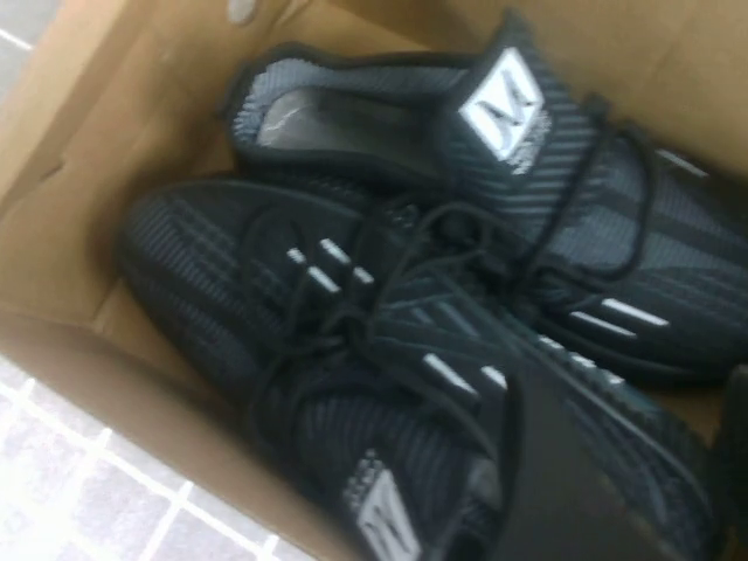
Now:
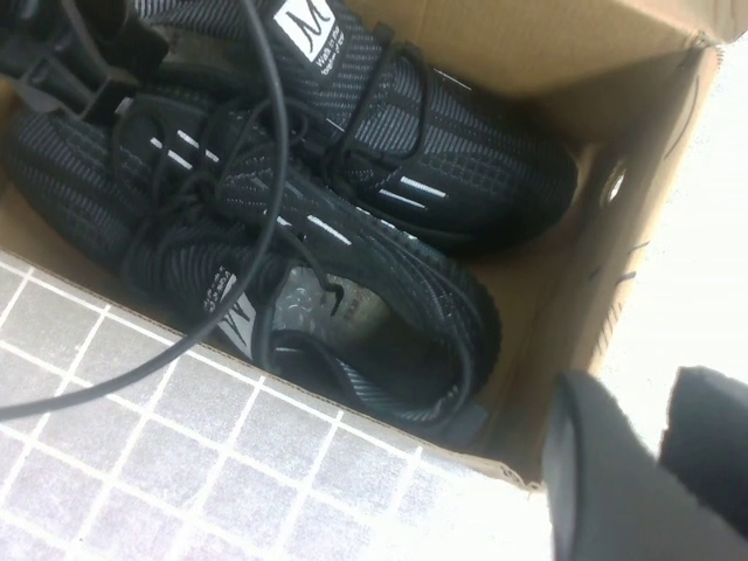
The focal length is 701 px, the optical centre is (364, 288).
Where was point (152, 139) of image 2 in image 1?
[291, 250]
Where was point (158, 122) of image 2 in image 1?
[299, 229]
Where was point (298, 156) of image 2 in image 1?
[472, 269]
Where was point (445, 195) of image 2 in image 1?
[665, 323]
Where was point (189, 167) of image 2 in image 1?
[335, 290]
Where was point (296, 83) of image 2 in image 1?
[480, 186]
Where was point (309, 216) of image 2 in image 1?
[485, 368]
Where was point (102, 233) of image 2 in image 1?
[226, 360]
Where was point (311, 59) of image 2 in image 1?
[503, 156]
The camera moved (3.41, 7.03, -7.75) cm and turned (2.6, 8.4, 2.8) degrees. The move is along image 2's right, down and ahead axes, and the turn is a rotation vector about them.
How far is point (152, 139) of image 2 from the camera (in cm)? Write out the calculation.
In image 1: (291, 250)
Lens distortion: small
Corrected for the turn = (291, 250) rotated by (-2.6, -8.4, -2.8) degrees = (184, 288)
Parallax in y = 288 - 139 = 149 px
Pixels from centre = 288 - 288 = 0 px
Depth = (focal length * move down - pixels from centre * move ahead) / parallax = (701 * 7.03 - 0 * (-7.75)) / 149 = (4928.03 - 0) / 149 = 4928.03 / 149 = 33.1 cm
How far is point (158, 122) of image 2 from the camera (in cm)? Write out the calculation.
In image 1: (299, 229)
Lens distortion: small
Corrected for the turn = (299, 229) rotated by (-2.6, -8.4, -2.8) degrees = (191, 266)
Parallax in y = 266 - 122 = 144 px
Pixels from centre = 266 - 288 = -22 px
Depth = (focal length * move down - pixels from centre * move ahead) / parallax = (701 * 7.03 - (-22) * (-7.75)) / 144 = (4928.03 - 170.5) / 144 = 4757.53 / 144 = 33.0 cm
